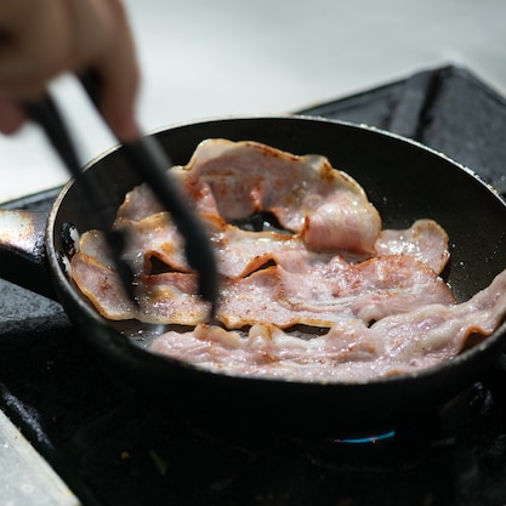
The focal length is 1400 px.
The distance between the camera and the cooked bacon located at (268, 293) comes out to 0.64 metres.
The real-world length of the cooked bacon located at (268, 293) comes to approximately 0.16 metres.
